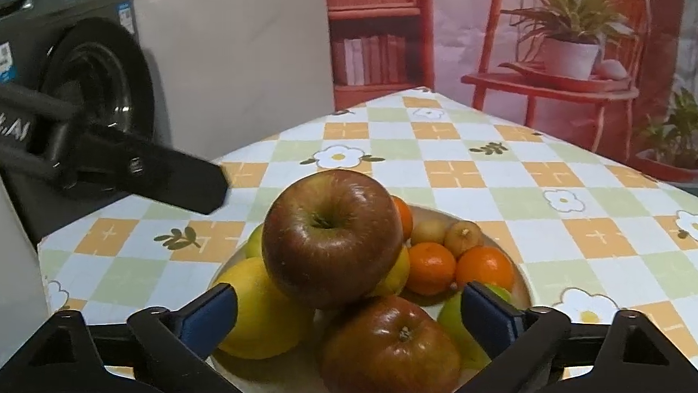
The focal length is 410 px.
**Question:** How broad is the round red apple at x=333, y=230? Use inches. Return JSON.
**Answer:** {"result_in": 2.2}

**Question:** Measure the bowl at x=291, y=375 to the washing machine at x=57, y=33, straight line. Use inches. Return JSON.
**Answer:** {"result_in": 37.7}

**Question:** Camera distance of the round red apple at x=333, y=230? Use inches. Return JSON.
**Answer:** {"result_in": 6.6}

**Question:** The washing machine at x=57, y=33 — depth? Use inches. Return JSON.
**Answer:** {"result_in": 28.3}

